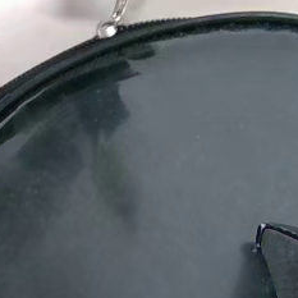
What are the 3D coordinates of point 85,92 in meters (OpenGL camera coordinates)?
(-0.016, 0.014, -0.127)

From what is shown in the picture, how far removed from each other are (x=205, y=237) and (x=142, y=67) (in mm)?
49

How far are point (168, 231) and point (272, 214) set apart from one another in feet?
0.079

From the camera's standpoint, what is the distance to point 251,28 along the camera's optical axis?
5.91 inches

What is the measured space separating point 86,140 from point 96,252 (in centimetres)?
2.9

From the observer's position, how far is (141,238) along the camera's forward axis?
10.6 cm

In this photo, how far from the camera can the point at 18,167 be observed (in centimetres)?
10.9

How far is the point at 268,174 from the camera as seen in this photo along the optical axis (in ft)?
0.403

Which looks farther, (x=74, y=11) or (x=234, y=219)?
(x=74, y=11)

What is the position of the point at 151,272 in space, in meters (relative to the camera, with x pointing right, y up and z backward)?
(0.001, -0.025, -0.102)

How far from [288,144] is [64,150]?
5.3cm

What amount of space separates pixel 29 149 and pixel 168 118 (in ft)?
0.114

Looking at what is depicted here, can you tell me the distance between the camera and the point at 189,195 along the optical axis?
0.115 m

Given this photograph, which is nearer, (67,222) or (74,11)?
(67,222)

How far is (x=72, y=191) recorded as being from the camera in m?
0.110

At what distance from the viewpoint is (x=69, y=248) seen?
101 mm

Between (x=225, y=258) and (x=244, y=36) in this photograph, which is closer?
(x=225, y=258)

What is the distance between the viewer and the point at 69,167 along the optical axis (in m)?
0.113

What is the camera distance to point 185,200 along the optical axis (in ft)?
0.375

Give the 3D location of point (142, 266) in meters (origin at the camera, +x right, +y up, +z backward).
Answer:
(-0.001, -0.024, -0.102)
